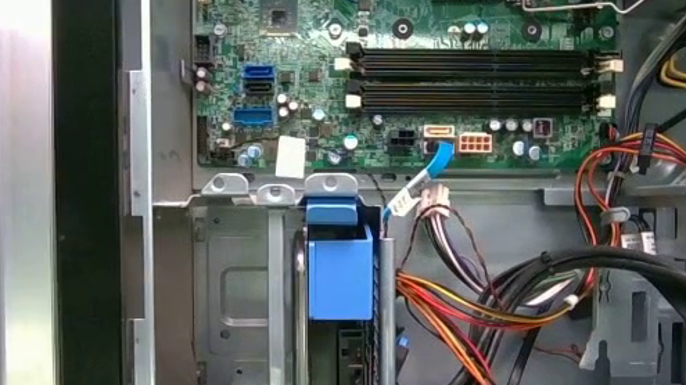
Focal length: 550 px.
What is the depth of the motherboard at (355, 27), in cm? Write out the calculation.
True size ≈ 24.2 cm
Opposite edges: (196, 27), (616, 27)
Size in pixels = 616 − 196 = 420 px
Distance from the camera = focal length × true size ÷ size in pixels = 550 × 24.2 ÷ 420 = 31.7 cm
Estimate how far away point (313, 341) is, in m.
0.183
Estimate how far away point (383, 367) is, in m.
0.187
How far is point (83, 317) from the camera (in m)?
0.161
